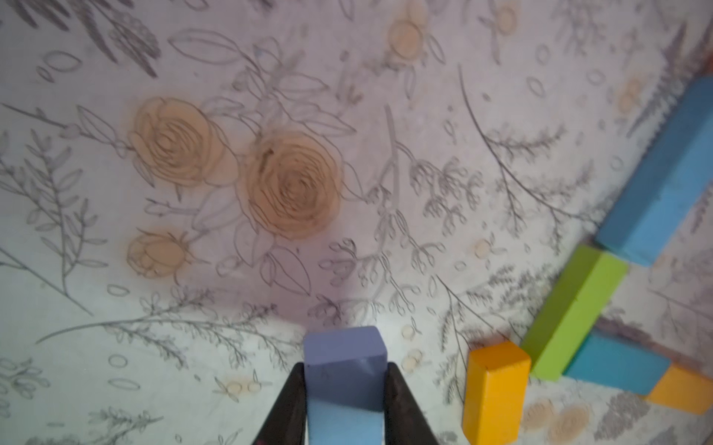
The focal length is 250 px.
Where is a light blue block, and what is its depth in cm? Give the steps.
Location: (610, 362)
Edges: (610, 386), (626, 339)
Span in the image = √((626 - 610)² + (386 - 339)²) = 50 px
Actual span ≈ 3.0 cm
Distance = focal length × actual span / span in the image = 250 × 3.0 / 50 = 15.0 cm
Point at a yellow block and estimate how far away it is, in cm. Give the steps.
Location: (498, 365)
Edges: (465, 390), (524, 396)
Span in the image = √((524 - 465)² + (396 - 390)²) = 59 px
Actual span ≈ 3.1 cm
Distance = focal length × actual span / span in the image = 250 × 3.1 / 59 = 13.1 cm
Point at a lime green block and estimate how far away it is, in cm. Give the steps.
Location: (592, 274)
Edges: (530, 373), (606, 252)
Span in the image = √((606 - 530)² + (373 - 252)²) = 143 px
Actual span ≈ 7.0 cm
Distance = focal length × actual span / span in the image = 250 × 7.0 / 143 = 12.2 cm
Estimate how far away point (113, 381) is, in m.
0.099
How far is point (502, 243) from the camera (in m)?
0.121
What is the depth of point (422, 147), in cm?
9.9
